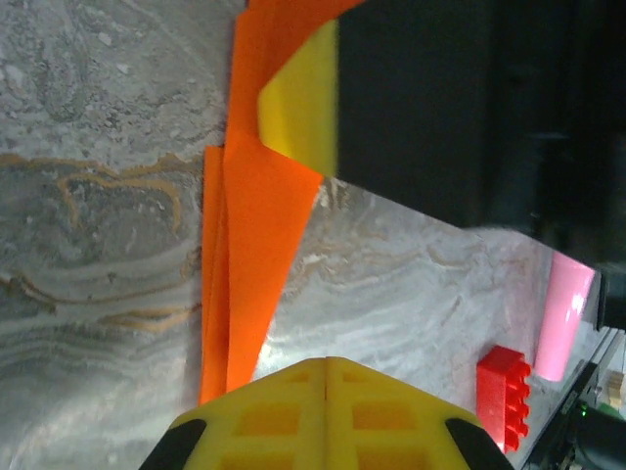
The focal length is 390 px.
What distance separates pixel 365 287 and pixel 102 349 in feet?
0.334

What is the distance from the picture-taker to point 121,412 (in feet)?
0.337

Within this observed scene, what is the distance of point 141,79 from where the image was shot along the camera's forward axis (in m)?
0.096

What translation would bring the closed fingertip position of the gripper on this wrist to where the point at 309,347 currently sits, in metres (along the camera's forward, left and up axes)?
(0.054, 0.004, -0.008)

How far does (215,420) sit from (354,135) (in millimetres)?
64

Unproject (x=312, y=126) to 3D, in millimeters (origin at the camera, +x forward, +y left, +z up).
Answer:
(92, 1, 26)

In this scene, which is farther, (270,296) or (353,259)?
(353,259)

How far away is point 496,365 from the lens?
0.248 meters

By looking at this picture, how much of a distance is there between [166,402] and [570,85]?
128mm

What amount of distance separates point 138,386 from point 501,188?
0.106 metres

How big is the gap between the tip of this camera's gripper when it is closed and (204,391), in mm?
45

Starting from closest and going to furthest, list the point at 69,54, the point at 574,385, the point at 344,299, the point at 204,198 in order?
the point at 69,54
the point at 204,198
the point at 344,299
the point at 574,385

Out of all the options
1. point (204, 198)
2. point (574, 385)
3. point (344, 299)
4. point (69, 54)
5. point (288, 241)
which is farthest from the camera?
point (574, 385)

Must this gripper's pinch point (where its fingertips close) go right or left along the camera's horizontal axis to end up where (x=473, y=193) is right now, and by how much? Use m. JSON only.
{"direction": "right", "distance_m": 0.032}

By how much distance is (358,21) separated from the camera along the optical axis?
0.271 ft

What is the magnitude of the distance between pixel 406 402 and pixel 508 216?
47 millimetres

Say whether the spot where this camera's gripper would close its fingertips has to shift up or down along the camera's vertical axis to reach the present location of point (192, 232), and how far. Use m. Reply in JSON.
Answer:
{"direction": "up", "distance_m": 0.036}

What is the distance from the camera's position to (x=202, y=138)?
10.9 centimetres

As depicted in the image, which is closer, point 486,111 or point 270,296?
point 486,111

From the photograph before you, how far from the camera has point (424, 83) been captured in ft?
0.262

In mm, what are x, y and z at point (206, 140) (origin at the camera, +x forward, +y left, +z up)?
(110, 32, 27)

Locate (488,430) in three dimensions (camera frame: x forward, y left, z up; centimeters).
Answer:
(25.5, -11.5, -13.1)

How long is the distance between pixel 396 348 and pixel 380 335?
0.052 feet

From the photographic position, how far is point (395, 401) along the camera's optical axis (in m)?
0.070

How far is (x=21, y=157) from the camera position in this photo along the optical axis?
82 mm

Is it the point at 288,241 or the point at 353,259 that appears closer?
the point at 288,241

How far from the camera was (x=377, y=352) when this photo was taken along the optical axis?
0.176 meters
